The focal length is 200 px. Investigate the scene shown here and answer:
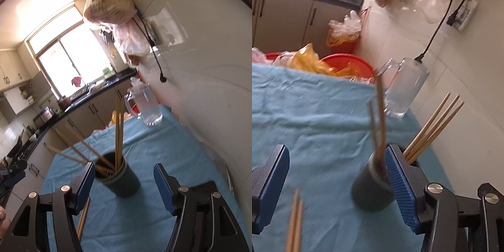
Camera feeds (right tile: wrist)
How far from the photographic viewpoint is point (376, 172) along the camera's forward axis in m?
0.28

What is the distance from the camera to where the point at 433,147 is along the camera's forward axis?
2.254 ft

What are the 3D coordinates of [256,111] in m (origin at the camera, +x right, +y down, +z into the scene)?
(-0.244, -0.024, 0.358)

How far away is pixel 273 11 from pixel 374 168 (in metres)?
1.31

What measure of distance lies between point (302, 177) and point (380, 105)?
18.5 centimetres

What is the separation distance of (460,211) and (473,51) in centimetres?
59.7

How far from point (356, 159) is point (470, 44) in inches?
19.17

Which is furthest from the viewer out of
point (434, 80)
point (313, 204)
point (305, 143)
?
point (434, 80)

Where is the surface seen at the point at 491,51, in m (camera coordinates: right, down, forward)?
(0.340, -0.193, 0.492)

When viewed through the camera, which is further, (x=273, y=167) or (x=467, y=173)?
(x=467, y=173)

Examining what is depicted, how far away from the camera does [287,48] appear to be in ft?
4.25

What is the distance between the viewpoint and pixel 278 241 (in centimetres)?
22.4

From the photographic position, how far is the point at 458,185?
1.904ft

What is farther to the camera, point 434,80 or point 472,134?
point 434,80

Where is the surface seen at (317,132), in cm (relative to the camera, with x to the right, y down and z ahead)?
(-12.2, 1.4, 40.1)

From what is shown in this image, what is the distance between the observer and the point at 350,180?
361 millimetres

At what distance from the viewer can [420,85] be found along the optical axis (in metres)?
0.52

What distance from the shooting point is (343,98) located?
1.705 feet

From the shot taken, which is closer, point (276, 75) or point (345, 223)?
point (345, 223)

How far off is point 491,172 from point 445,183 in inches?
5.94

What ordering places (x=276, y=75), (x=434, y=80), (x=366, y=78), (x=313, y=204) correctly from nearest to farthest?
(x=313, y=204)
(x=276, y=75)
(x=434, y=80)
(x=366, y=78)

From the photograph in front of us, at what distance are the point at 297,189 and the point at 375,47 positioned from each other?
0.95 m

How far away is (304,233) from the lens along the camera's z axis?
9.98 inches
